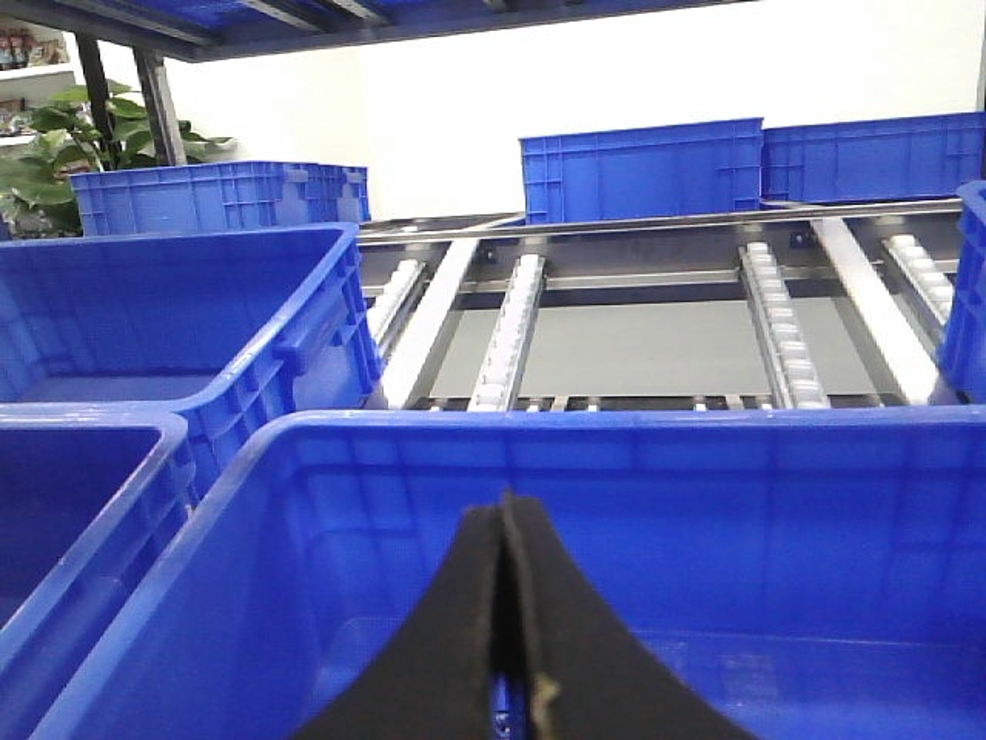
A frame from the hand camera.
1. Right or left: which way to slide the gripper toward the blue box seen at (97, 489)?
left
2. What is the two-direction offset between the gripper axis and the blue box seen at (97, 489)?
246 millimetres left, then 175 millimetres down
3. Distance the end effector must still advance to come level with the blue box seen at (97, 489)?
approximately 320 millimetres
